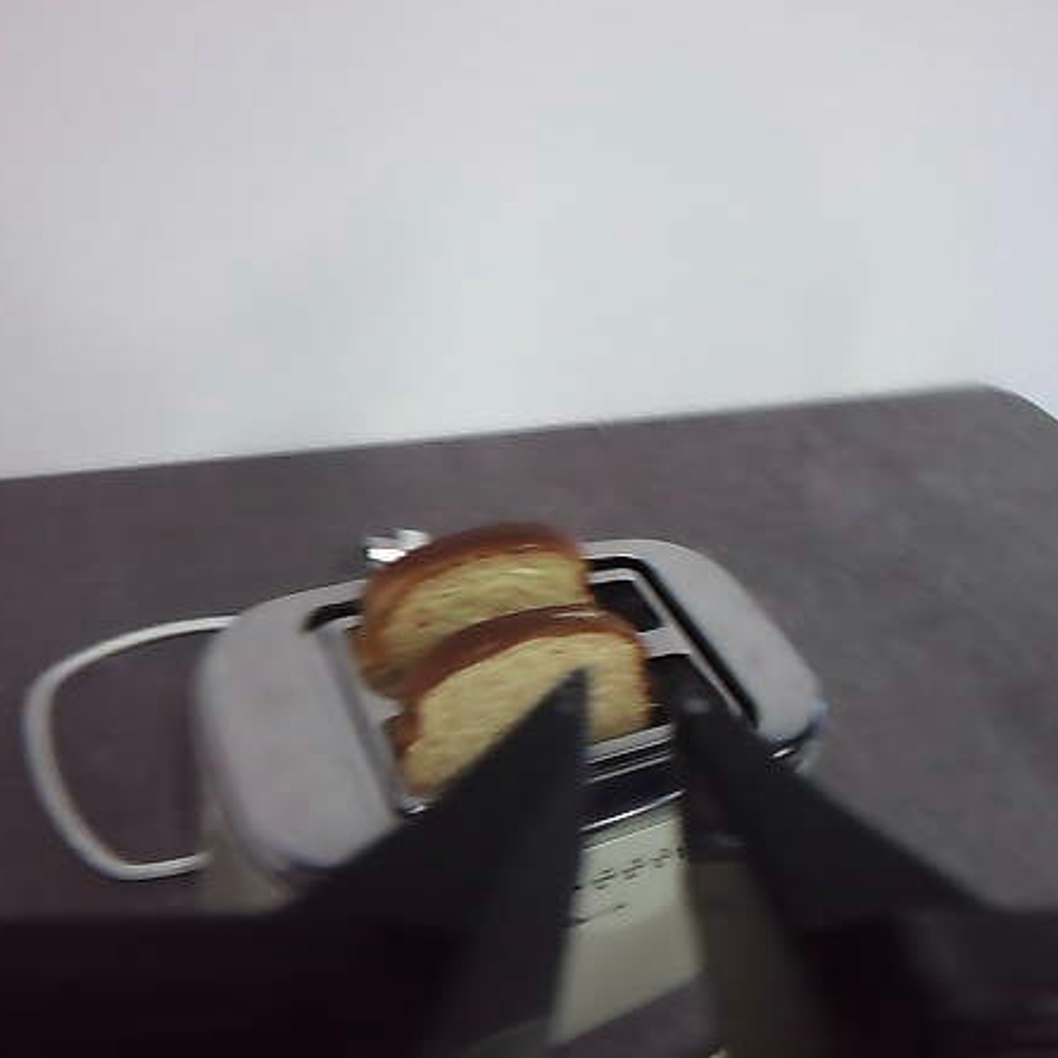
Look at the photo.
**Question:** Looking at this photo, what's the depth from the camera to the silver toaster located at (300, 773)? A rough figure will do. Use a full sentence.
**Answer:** The silver toaster located at (300, 773) sits 385 millimeters from the camera.

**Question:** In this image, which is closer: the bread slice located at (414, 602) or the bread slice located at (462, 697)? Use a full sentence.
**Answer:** Between the bread slice located at (462, 697) and the bread slice located at (414, 602), the nearer to the camera turns out to be the bread slice located at (462, 697).

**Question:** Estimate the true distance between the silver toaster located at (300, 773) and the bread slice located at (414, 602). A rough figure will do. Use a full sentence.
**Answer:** The Euclidean distance from the silver toaster located at (300, 773) to the bread slice located at (414, 602) measures 79 millimeters.

